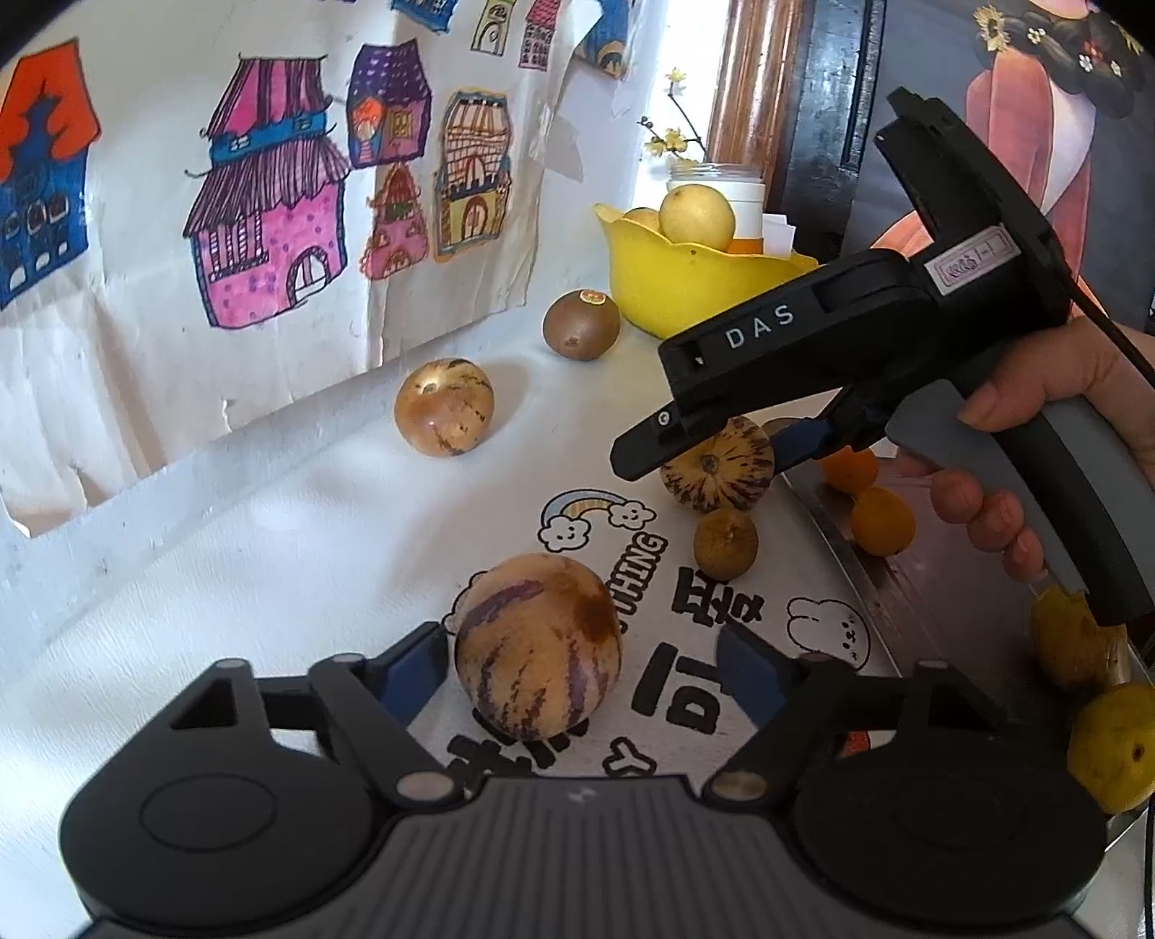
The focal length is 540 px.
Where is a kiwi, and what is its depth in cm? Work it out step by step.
Location: (723, 536)
Opposite edges: (709, 512), (740, 574)
Size in the image = √((740 - 709)² + (574 - 512)²) = 69 px
True size ≈ 2.8 cm
Distance = focal length × true size / size in the image = 540 × 2.8 / 69 = 21.9 cm
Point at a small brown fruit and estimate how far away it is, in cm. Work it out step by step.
Location: (442, 409)
Opposite edges: (394, 407), (493, 407)
Size in the image = 493 - 394 = 99 px
True size ≈ 4.7 cm
Distance = focal length × true size / size in the image = 540 × 4.7 / 99 = 25.6 cm
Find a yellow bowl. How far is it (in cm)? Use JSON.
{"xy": [663, 284], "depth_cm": 38.6}
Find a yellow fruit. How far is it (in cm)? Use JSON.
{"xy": [695, 213], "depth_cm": 32.8}
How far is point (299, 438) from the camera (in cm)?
22.6
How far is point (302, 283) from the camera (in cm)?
19.1
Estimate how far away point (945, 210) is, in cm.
11.8
